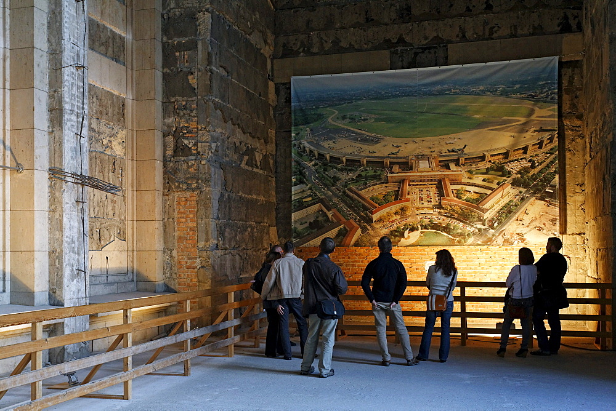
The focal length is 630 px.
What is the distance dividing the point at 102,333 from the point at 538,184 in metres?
8.38

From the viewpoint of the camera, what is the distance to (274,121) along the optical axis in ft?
42.7

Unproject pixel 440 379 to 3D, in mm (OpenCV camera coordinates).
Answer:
(1436, 1892, 6887)

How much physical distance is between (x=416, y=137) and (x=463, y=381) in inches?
238

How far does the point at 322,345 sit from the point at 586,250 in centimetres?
621

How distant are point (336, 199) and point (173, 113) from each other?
12.2 ft

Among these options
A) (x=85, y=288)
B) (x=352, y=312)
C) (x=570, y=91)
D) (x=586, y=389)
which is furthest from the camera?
(x=570, y=91)

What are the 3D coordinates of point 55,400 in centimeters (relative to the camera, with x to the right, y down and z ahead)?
(-198, 153, 496)

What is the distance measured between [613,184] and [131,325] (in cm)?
679

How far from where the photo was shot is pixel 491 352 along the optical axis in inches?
339

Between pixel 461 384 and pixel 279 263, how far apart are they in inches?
103

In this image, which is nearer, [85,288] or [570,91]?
[85,288]

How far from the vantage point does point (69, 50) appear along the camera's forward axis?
747 cm

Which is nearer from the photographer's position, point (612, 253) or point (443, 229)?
point (612, 253)

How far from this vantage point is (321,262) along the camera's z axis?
7.03 m

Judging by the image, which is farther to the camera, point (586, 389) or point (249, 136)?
point (249, 136)

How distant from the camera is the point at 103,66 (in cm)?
936

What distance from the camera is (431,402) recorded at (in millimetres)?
5895

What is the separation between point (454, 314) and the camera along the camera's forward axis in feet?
29.9

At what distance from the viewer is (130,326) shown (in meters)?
5.91

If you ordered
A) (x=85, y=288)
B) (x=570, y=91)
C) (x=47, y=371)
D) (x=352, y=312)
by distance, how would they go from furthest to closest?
(x=570, y=91) > (x=352, y=312) > (x=85, y=288) > (x=47, y=371)

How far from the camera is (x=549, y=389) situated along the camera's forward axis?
21.0 ft

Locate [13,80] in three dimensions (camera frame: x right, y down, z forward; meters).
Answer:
(-3.42, -1.45, 7.36)
